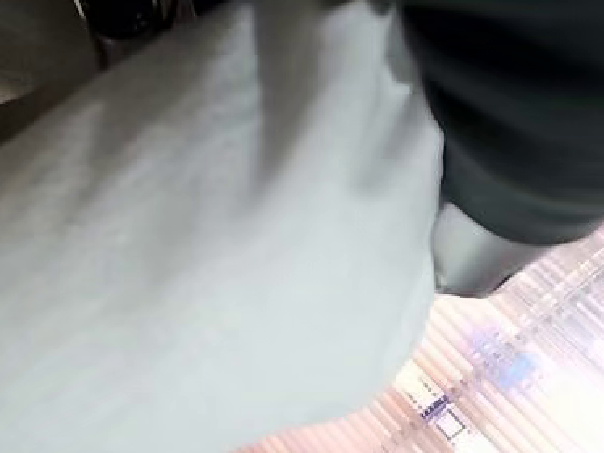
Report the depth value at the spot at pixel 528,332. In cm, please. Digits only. 141.9
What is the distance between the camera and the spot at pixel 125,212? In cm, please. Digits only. 7.9
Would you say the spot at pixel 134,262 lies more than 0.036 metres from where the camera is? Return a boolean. True
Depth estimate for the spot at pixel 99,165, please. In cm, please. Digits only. 7.8
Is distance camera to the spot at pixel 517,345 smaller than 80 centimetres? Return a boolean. False
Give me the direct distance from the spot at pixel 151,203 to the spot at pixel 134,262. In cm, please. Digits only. 1.2
